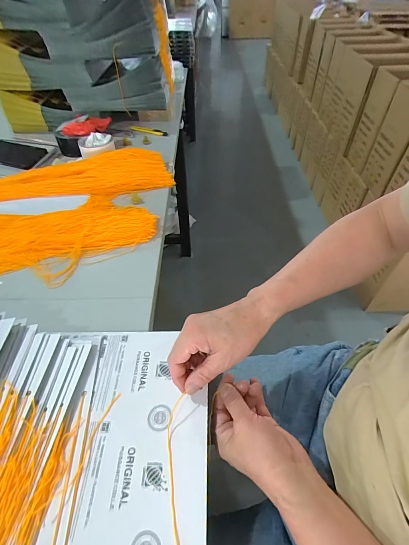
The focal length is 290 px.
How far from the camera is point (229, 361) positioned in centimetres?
31.8

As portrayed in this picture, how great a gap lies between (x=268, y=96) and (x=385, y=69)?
1.47 metres

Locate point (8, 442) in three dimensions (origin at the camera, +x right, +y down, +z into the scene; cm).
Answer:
(-19.9, 17.3, 29.9)

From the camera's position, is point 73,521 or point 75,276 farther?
point 75,276

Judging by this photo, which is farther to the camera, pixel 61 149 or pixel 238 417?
pixel 61 149

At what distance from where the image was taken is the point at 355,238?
13.72 inches

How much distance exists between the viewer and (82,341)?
390 millimetres

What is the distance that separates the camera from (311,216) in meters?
1.69

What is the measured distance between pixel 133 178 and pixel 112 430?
49.8 cm

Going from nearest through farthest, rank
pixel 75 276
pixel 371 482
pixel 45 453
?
pixel 371 482
pixel 45 453
pixel 75 276

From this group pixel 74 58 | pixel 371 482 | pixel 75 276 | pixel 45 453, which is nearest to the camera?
pixel 371 482

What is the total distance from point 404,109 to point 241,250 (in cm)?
90.9

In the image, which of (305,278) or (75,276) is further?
(75,276)

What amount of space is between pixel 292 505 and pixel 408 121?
125.1cm

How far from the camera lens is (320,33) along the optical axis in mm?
1626

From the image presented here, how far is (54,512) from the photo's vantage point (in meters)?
0.28

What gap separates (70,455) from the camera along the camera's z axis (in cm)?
30.7

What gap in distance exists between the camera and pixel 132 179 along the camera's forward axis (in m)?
0.64

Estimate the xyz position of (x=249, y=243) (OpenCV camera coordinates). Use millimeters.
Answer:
(253, -164, 1646)

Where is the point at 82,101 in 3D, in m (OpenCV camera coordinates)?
(-0.337, -0.473, 0.813)

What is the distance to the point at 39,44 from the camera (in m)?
0.75

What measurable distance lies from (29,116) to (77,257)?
60.3 centimetres

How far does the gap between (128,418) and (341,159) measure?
1559 millimetres
